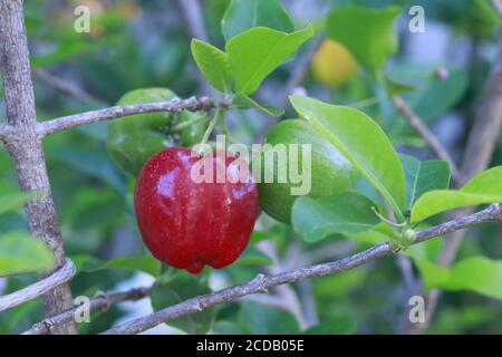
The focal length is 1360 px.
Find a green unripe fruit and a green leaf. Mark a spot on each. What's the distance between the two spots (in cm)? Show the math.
Green unripe fruit: at (320, 166), depth ~ 25.6 cm
Green leaf: at (359, 146), depth ~ 24.4 cm
Difference across the image ~ 0.7 cm
Depth difference = 25.6 - 24.4 = 1.2 cm
Total distance = sqrt(difference across the image**2 + depth difference**2) = sqrt(0.7**2 + 1.2**2) = 1.4 cm
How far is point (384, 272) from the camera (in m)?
0.51
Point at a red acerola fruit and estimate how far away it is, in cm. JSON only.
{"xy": [195, 209], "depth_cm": 24.5}
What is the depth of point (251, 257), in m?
0.29
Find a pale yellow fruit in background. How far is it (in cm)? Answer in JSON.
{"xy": [332, 64], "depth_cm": 49.9}
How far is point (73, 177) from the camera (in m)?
0.51
